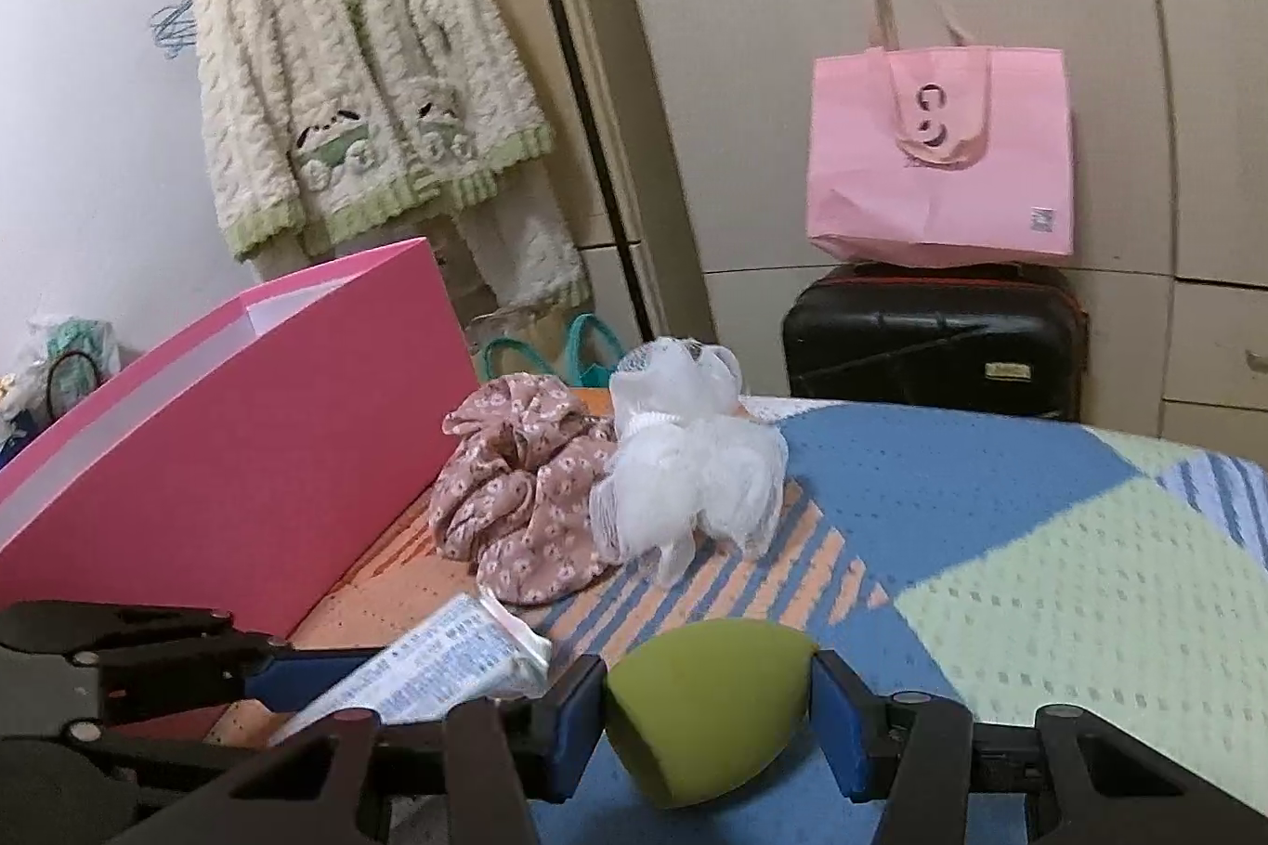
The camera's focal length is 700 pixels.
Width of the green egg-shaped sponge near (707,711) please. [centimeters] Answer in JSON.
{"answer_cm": 4.8}
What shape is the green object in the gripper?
It is rounded and tapers like an egg or teardrop.
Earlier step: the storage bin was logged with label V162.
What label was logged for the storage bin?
V162
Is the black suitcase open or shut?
The black suitcase is shut.
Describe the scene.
A gripper holds a green object above a colourful patterned surface, with a floral scrunchie, a white mesh puff, a tube and a pink box nearby. Behind them are a hanging cream jacket, a pink bag, a black suitcase and pale cabinets.
